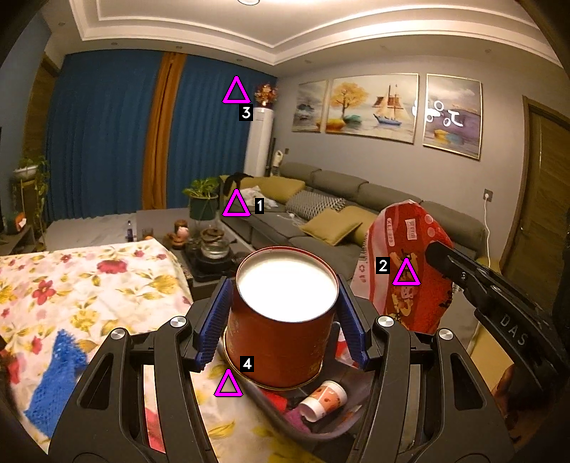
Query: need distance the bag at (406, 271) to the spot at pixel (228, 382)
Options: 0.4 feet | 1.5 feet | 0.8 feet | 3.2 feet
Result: 0.8 feet
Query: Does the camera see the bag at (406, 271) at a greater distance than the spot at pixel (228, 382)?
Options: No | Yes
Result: No
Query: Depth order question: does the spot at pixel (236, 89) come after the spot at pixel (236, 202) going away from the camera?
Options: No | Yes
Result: Yes
